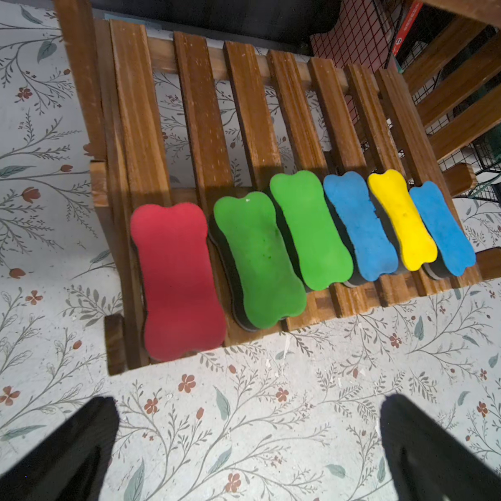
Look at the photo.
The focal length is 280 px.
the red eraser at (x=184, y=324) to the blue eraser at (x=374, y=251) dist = 5 in
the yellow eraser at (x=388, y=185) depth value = 8 in
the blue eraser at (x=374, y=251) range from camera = 7 in
